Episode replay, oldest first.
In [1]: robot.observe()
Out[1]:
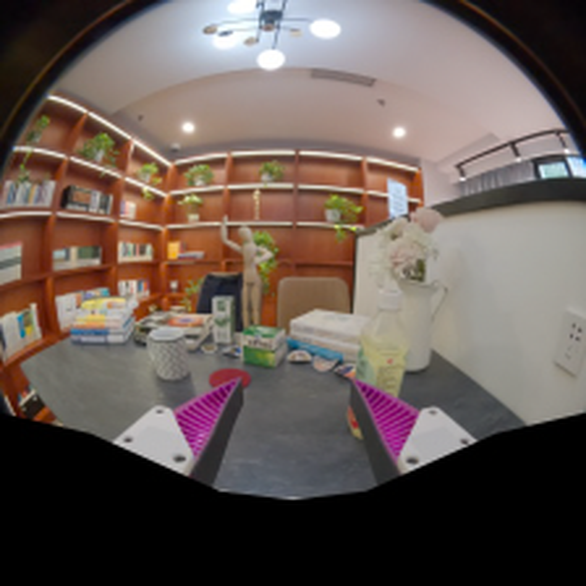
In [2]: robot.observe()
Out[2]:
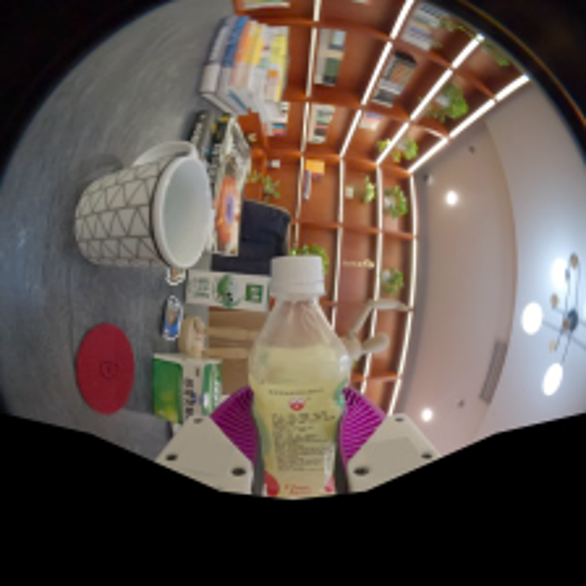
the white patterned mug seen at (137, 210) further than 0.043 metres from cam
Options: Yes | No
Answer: Yes
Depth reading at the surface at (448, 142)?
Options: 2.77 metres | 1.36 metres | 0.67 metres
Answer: 1.36 metres
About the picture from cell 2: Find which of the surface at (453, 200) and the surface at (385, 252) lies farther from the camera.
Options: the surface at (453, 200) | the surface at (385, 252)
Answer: the surface at (385, 252)
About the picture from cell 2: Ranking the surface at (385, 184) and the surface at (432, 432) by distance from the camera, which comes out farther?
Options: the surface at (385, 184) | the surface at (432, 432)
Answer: the surface at (385, 184)
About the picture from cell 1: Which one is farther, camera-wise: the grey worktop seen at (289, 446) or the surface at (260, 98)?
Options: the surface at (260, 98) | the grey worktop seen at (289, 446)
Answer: the surface at (260, 98)
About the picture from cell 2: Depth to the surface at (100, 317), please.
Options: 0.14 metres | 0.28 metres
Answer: 0.14 metres
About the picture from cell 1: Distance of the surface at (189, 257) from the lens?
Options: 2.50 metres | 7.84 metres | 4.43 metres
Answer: 2.50 metres
